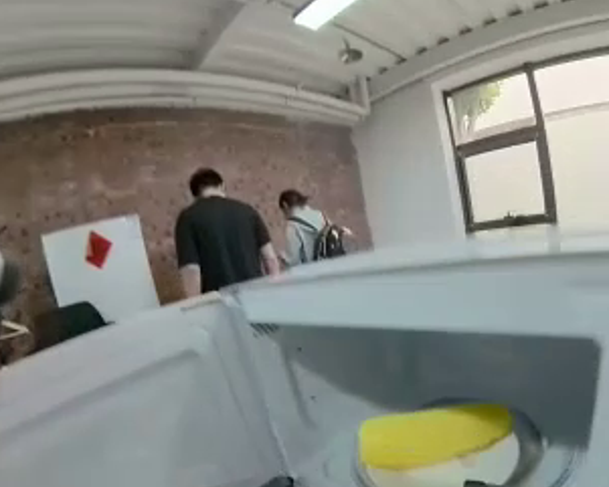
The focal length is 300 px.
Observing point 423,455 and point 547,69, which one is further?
point 547,69

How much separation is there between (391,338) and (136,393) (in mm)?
314

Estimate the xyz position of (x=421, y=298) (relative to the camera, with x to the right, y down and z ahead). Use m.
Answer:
(0.057, 0.025, 0.140)

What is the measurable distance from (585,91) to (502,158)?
1058 millimetres

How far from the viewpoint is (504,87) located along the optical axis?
108.04 inches

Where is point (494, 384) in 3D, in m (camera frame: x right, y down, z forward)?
(0.229, 0.165, 0.294)

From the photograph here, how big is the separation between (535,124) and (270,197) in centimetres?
269.9

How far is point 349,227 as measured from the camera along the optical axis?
3.701m

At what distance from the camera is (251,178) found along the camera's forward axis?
10.028 feet

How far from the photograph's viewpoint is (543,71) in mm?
2414

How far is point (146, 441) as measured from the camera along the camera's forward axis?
0.231 meters

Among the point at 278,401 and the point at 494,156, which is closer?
the point at 278,401

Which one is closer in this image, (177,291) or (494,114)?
(177,291)

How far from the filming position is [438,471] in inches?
7.94

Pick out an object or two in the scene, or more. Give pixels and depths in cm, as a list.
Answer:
- round plate [527, 461]: 18.2 cm
- corn [431, 431]: 22.9 cm

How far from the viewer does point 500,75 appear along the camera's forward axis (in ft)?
9.002

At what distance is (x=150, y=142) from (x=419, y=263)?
9.465 ft

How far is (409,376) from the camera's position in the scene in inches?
15.16
